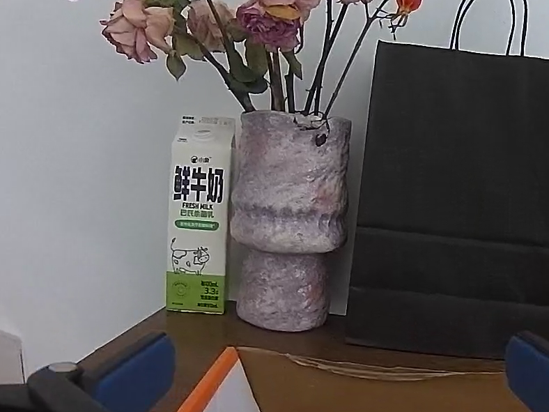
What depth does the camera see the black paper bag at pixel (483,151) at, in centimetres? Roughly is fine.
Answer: 53 cm.
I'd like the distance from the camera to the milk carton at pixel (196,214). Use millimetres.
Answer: 590 mm.
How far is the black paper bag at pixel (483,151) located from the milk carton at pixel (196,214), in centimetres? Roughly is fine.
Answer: 33 cm.
